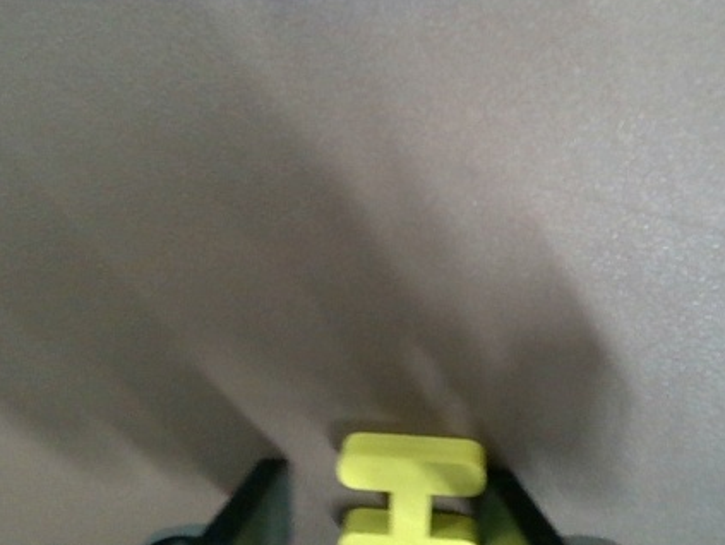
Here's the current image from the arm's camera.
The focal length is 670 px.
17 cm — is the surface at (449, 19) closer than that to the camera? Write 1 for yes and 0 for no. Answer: 1
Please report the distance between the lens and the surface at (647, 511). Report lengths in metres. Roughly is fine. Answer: approx. 0.14 m
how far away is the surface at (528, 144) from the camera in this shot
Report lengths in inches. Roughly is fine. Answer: approx. 5 in
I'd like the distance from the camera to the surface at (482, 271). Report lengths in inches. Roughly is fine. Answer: approx. 5 in
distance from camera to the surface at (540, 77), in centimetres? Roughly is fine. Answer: approx. 12 cm
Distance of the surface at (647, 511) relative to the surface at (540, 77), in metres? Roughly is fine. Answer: approx. 0.10 m
